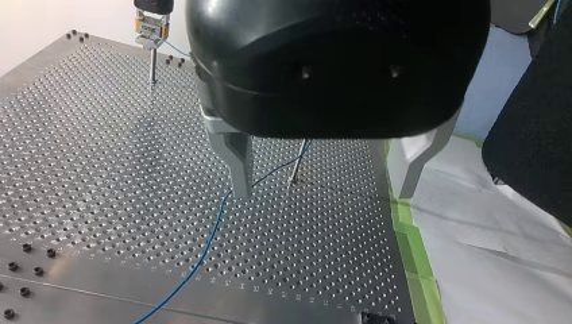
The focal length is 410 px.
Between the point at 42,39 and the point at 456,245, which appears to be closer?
the point at 456,245

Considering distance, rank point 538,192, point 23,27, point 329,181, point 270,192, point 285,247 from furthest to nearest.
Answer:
point 23,27, point 538,192, point 329,181, point 270,192, point 285,247

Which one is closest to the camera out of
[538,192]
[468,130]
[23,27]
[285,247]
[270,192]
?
[285,247]

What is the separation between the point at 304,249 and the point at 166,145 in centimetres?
32.7

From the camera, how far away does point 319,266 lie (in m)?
0.623

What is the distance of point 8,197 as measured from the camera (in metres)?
0.576

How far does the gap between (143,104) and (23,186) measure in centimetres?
31.1

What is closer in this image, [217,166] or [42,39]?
[217,166]

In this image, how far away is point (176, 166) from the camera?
72.1 centimetres

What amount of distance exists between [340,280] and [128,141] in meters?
0.448

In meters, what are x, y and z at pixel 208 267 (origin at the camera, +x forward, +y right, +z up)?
(0.570, -0.114, -0.129)

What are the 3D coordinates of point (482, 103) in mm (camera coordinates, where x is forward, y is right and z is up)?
(1272, 592, 221)

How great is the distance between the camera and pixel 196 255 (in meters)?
0.581

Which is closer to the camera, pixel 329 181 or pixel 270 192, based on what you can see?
pixel 270 192

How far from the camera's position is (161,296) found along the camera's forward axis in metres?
0.517

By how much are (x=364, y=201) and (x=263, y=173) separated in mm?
200

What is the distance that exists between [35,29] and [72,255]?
1272 mm

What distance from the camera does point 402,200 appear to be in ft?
2.671

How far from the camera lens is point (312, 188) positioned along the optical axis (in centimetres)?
77.1

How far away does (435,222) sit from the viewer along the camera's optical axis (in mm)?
797

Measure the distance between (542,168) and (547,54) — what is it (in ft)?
0.818

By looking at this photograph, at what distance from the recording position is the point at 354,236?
27.34 inches

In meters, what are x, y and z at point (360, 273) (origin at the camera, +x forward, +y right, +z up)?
(0.633, 0.108, -0.152)
